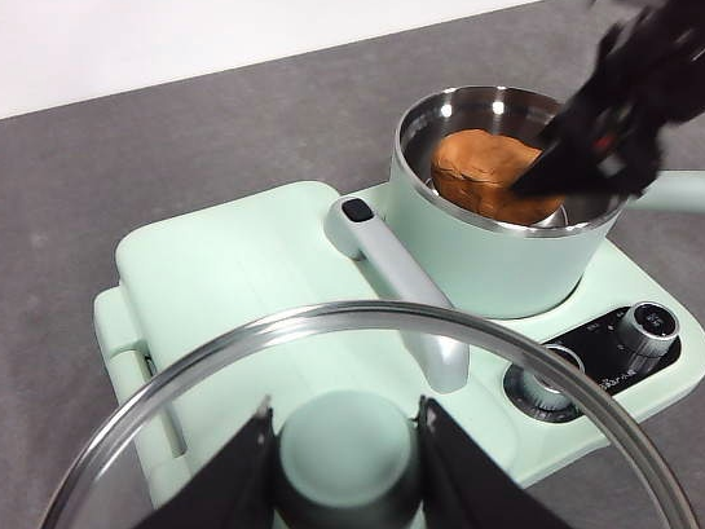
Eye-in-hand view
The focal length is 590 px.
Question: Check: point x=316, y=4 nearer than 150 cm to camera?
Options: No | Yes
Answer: Yes

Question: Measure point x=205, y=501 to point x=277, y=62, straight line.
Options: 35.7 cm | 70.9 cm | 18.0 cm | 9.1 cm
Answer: 70.9 cm

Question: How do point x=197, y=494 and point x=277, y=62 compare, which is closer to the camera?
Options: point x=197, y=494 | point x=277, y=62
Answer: point x=197, y=494

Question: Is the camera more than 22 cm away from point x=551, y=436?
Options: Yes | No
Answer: Yes

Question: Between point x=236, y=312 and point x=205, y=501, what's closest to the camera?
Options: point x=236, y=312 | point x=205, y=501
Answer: point x=205, y=501

